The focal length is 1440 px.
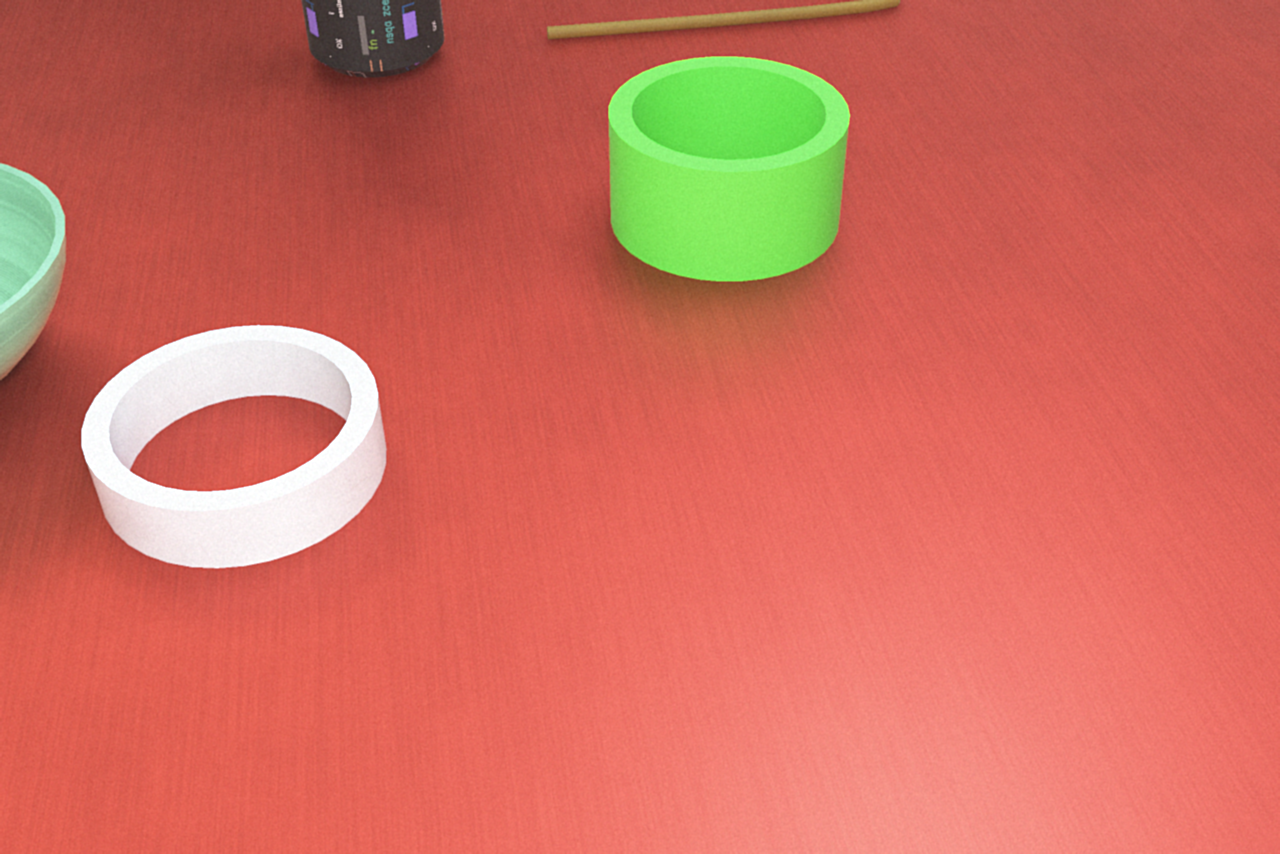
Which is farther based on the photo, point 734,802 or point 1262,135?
point 1262,135

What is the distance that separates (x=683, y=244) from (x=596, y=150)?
105mm

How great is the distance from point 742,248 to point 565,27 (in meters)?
0.227

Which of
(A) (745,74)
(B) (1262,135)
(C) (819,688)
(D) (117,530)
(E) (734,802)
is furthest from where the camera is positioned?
(B) (1262,135)

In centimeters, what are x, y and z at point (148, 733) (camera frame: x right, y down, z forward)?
(-13.4, 8.3, 39.2)

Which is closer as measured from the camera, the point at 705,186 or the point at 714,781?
the point at 714,781

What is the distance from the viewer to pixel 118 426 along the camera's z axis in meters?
0.464

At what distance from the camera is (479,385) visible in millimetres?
507

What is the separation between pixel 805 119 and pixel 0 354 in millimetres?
315

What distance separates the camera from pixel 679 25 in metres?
0.722

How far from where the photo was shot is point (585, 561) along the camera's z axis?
44.1 centimetres

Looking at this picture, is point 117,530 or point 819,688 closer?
point 819,688

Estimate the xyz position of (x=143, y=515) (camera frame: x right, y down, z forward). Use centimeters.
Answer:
(-14.8, 2.6, 43.1)

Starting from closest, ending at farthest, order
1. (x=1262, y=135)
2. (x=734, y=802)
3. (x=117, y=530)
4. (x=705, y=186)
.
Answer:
(x=734, y=802), (x=117, y=530), (x=705, y=186), (x=1262, y=135)

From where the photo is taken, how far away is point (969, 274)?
558mm

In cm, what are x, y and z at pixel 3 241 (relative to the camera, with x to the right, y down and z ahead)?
(-23.6, -6.9, 53.4)

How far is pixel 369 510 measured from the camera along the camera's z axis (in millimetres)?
459

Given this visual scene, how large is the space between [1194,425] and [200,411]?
0.340m

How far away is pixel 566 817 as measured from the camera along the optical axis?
1.216 feet

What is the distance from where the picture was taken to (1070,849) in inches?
14.28

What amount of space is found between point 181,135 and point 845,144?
30.0 centimetres

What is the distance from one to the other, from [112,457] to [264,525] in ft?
0.177

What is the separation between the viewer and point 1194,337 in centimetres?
52.7
